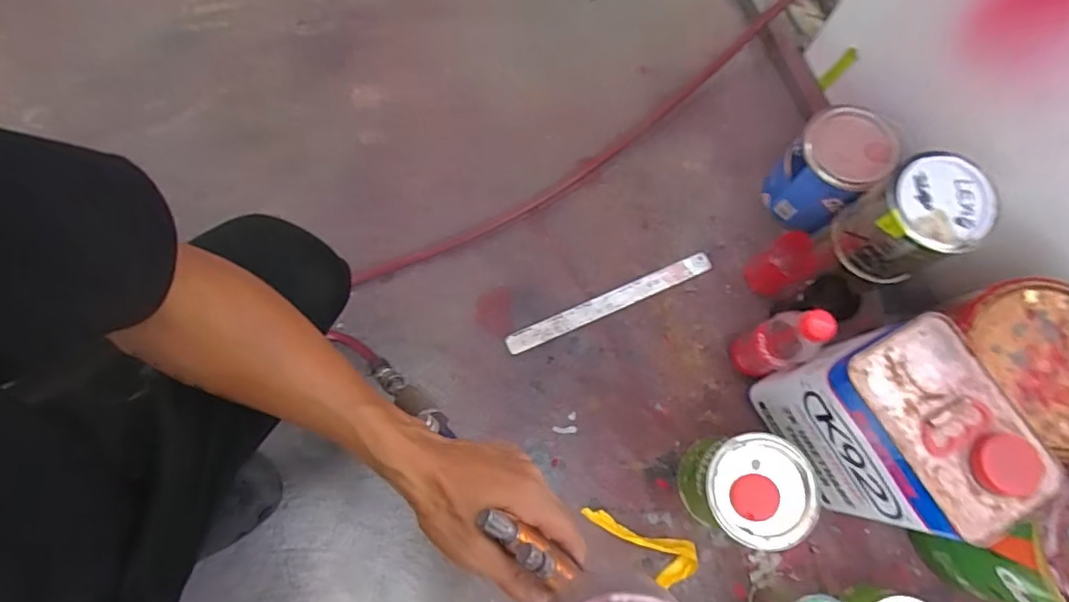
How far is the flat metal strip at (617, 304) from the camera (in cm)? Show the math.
Endpoints: (506, 347), (709, 260)
Actual size ≈ 29.1 cm
Size in the image = sqrt((709 - 506)^2 + (347 - 260)^2) = 221 px
Focal length ≈ 570 px
Distance = focal length * actual size / size in the image = 570 * 29.1 / 221 = 75.1 cm
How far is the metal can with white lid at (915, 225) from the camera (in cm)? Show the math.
Endpoints: (850, 275), (982, 170)
Actual size ≈ 17.8 cm
Size in the image = sqrt((982 - 850)^2 + (275 - 170)^2) = 169 px
Distance = focal length * actual size / size in the image = 570 * 17.8 / 169 = 60.0 cm
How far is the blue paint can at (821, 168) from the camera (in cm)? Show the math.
Endpoints: (770, 212), (882, 120)
Actual size ≈ 18.3 cm
Size in the image = sqrt((882 - 770)^2 + (212 - 120)^2) = 145 px
Distance = focal length * actual size / size in the image = 570 * 18.3 / 145 = 71.9 cm
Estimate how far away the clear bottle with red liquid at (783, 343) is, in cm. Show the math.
Endpoints: (733, 366), (834, 316)
Actual size ≈ 12.7 cm
Size in the image = sqrt((834 - 733)^2 + (366 - 316)^2) = 113 px
Distance = focal length * actual size / size in the image = 570 * 12.7 / 113 = 64.1 cm
